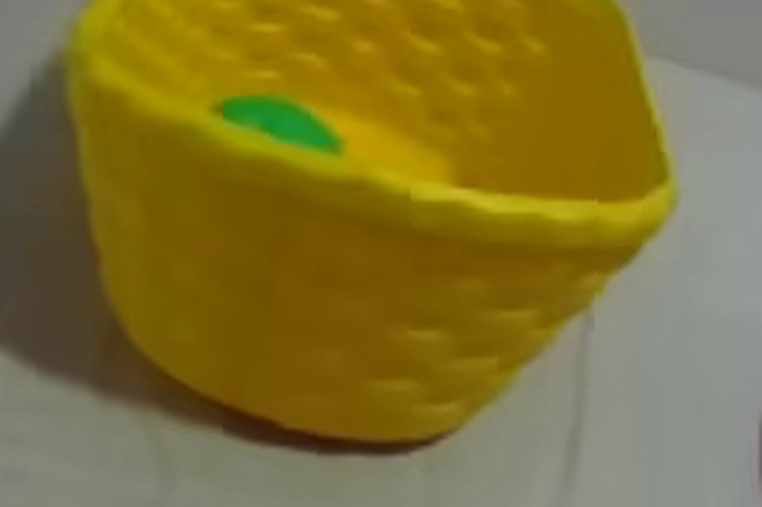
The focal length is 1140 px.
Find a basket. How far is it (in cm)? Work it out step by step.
Position in the image: (341, 285)
Edges: (77, 25), (599, 286)
Span in pixels = sqrt((599 - 77)**2 + (286 - 25)**2) = 584 px
Physical span ~ 17.4 cm
Distance from the camera = focal length * physical span / span in pixels = 1140 * 17.4 / 584 = 34.0 cm
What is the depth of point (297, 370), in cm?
35.1
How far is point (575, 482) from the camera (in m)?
0.40
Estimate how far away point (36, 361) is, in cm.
38.2
